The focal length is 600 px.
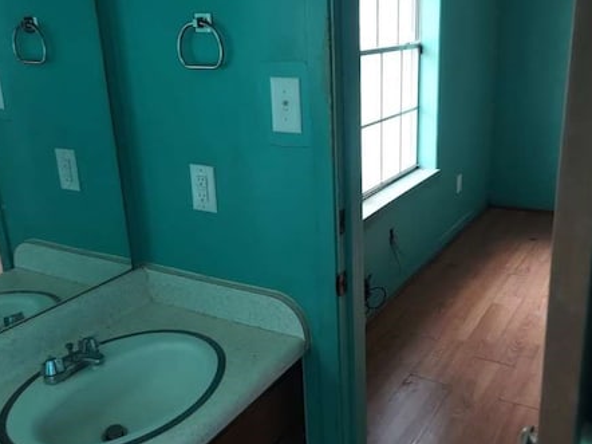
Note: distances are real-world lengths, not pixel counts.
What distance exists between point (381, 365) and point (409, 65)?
174 centimetres

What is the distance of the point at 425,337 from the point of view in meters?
2.93

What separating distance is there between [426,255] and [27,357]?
2798mm

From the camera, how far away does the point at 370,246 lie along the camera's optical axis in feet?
9.98

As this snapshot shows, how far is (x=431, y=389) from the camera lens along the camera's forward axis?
252cm

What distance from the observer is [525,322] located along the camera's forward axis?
118 inches

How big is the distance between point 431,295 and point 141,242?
2125mm

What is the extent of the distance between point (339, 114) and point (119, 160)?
63 centimetres

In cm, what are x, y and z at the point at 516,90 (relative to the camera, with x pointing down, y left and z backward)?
(-101, -169, -447)

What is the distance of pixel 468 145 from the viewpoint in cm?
420

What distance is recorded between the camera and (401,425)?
7.59 ft

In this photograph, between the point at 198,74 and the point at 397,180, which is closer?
the point at 198,74

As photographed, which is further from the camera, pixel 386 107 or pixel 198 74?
pixel 386 107

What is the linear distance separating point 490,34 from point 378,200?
1.99 m

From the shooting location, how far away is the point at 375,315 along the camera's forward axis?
3159 mm

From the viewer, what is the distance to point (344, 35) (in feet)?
4.02

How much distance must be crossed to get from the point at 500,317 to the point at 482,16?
219cm

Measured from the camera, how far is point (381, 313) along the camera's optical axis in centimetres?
319

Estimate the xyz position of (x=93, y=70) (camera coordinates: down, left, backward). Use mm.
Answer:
(-371, 495, -1493)

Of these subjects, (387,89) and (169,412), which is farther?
(387,89)

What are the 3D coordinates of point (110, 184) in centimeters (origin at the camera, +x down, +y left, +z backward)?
(-10, 48, -158)
